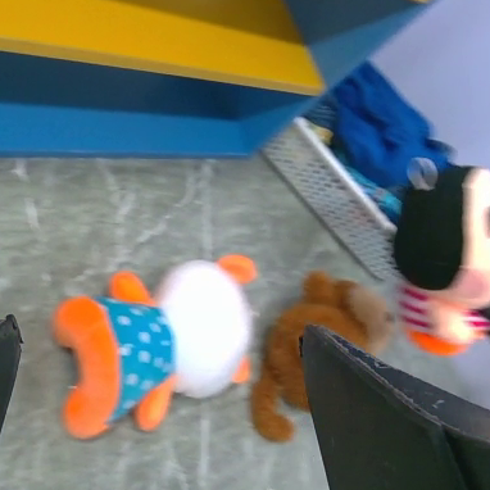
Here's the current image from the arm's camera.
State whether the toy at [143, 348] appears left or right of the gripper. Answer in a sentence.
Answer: The toy at [143, 348] is positioned to the gripper's left.
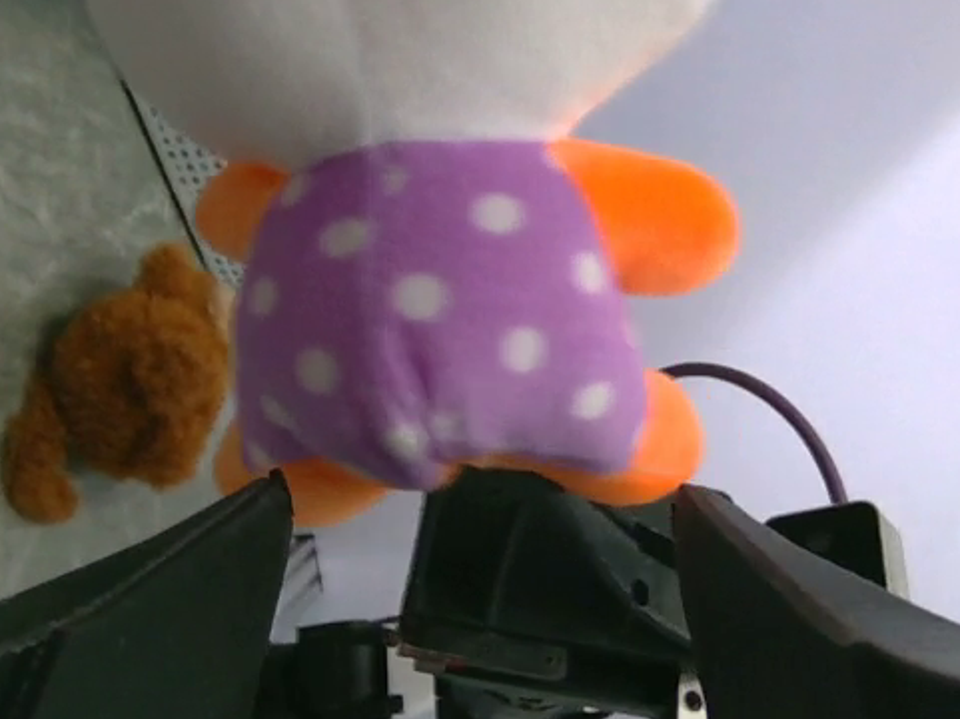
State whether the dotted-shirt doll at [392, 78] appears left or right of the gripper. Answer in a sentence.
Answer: The dotted-shirt doll at [392, 78] is positioned to the gripper's left.
